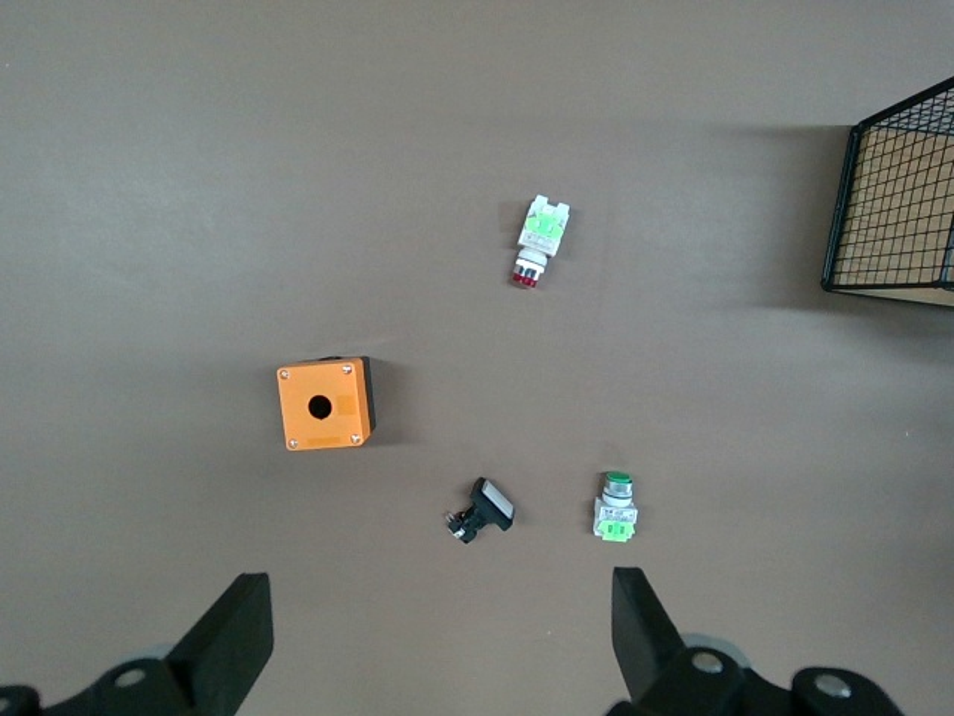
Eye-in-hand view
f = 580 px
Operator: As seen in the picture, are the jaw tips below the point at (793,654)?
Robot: no
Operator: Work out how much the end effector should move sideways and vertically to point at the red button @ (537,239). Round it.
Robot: 2 inches right; 6 inches up
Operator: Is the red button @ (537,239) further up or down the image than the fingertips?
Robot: up
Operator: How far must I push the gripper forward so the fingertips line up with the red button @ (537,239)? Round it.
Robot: approximately 15 inches
